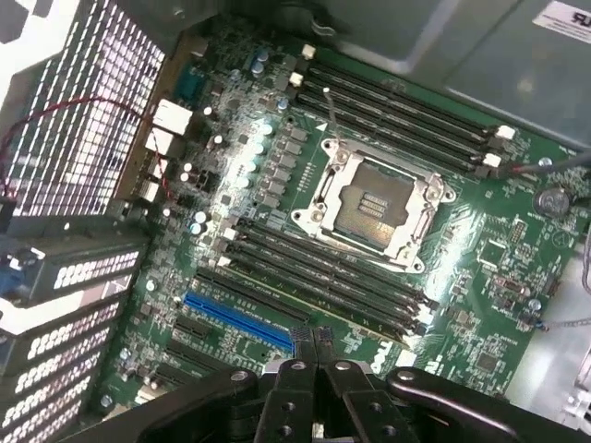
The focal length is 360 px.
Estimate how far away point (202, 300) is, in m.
0.272
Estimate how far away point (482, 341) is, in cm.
26.6
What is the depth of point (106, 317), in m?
0.259
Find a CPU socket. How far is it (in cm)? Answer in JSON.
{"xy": [374, 203], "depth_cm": 26.6}
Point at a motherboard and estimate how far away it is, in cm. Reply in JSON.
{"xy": [339, 197], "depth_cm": 26.5}
